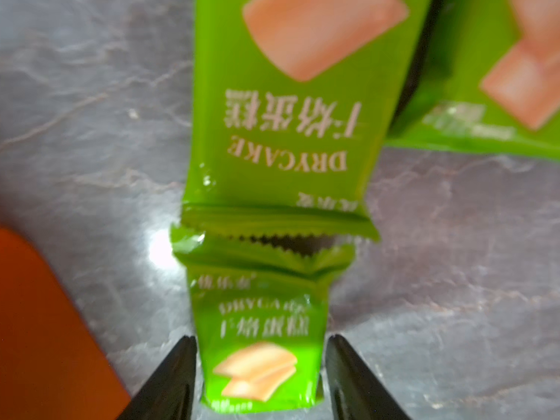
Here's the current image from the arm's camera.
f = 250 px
How far away is the green packet at 303,58 from the hand's fingertips? No need to be exact. Reply in plain English.

approx 4 inches

